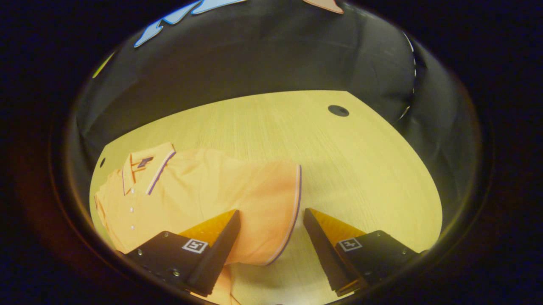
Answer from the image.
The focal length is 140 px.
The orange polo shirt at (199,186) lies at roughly 0.171 m from the camera.
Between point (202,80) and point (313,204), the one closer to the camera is point (313,204).
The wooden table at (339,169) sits 0.173 m from the camera.
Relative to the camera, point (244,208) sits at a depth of 0.148 m.
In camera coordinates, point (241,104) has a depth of 0.339 m.
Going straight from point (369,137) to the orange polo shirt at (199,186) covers 0.311 m.
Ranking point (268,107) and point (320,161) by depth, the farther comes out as point (268,107).
